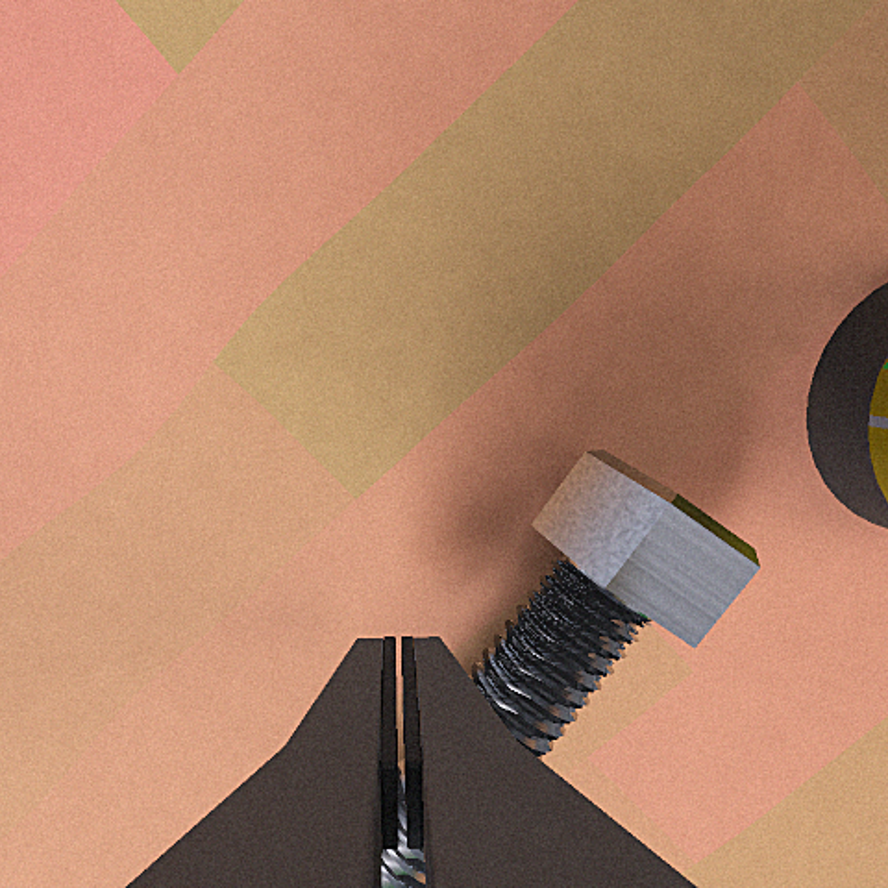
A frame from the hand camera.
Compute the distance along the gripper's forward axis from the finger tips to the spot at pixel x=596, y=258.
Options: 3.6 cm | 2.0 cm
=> 2.0 cm
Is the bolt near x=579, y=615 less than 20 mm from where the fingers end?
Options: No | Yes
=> No
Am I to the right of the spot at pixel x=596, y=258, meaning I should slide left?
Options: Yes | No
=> No
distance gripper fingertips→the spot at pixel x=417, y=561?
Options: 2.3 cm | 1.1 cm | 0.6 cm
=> 2.3 cm
